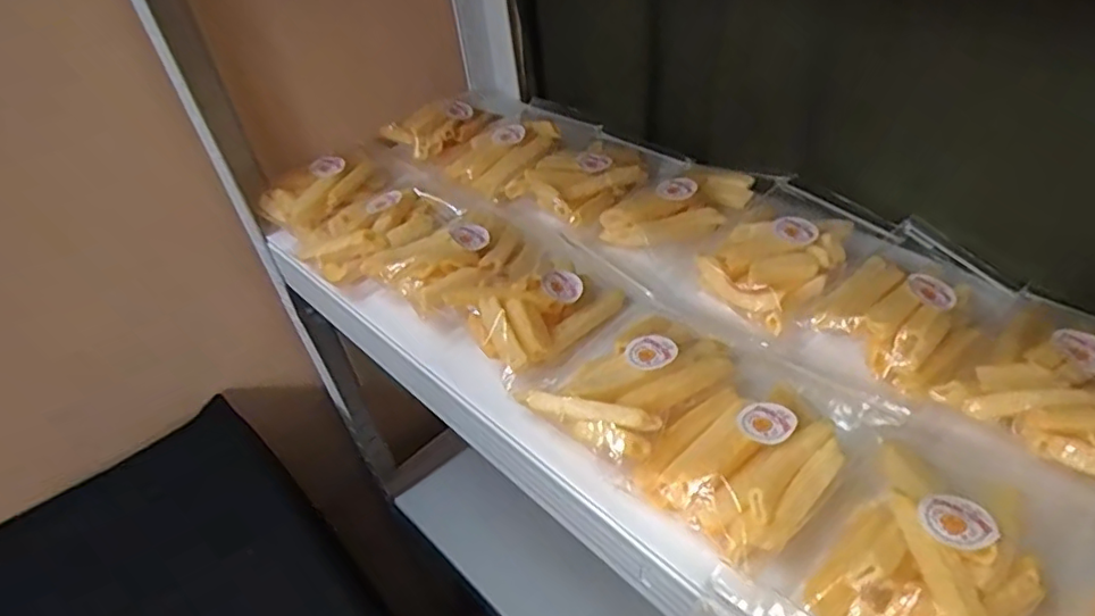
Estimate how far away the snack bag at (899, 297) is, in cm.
40.8
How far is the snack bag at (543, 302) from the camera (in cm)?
44.0
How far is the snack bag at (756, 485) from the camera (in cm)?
35.0
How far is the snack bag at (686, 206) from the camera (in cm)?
50.4
